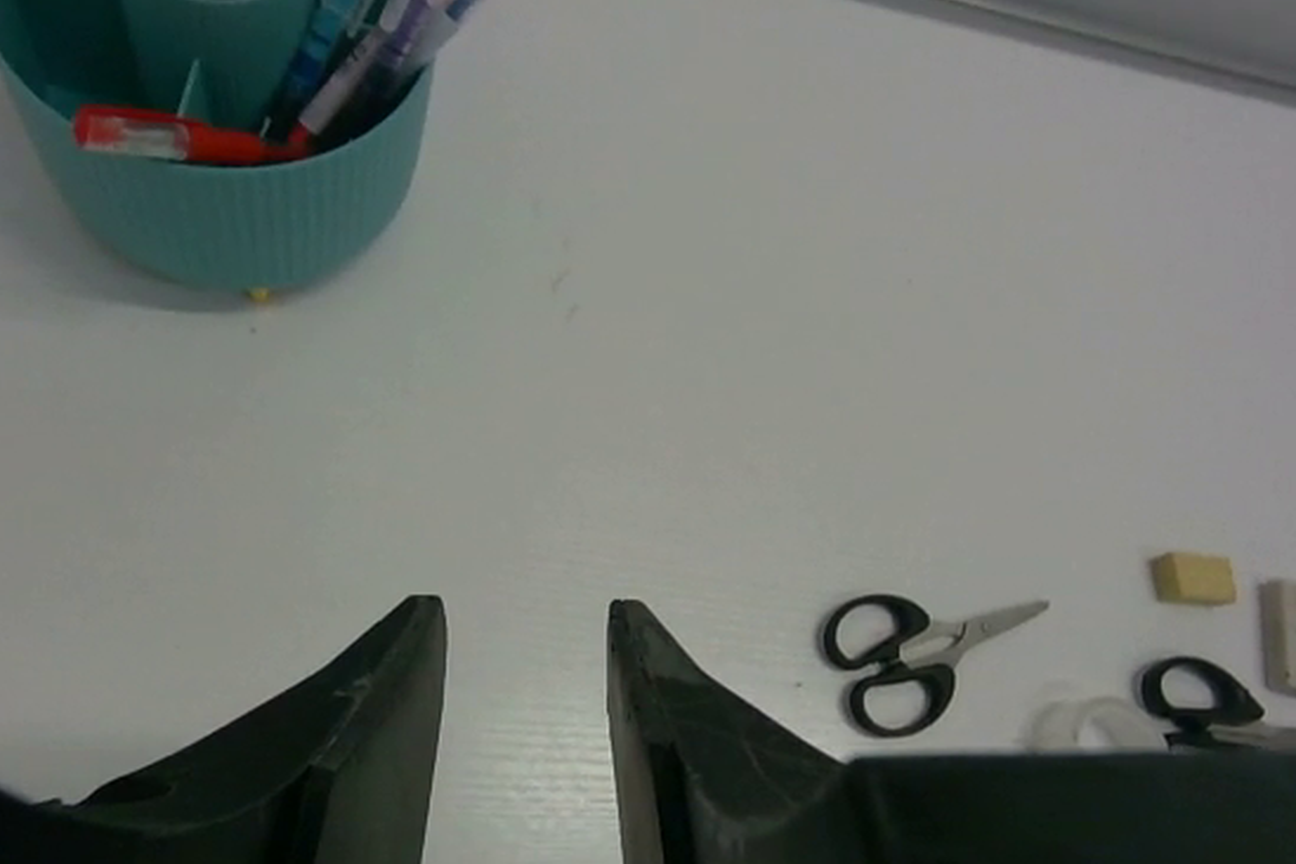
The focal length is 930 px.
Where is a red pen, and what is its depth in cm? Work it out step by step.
Pixel: (140, 133)
Edge pixels: (73, 125), (308, 151)
Apparent span = sqrt((308 - 73)**2 + (151 - 125)**2) = 236 px
Actual span ~ 7.8 cm
Distance from the camera = focal length * actual span / apparent span = 930 * 7.8 / 236 = 30.7 cm
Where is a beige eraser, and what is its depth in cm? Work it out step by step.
Pixel: (1200, 581)
Edge pixels: (1153, 579), (1233, 579)
Apparent span = 1233 - 1153 = 80 px
Actual span ~ 3.6 cm
Distance from the camera = focal length * actual span / apparent span = 930 * 3.6 / 80 = 41.9 cm
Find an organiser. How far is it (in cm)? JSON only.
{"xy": [88, 17], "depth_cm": 31.7}
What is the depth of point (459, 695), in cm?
34.3
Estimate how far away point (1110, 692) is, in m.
0.404
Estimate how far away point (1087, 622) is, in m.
0.414
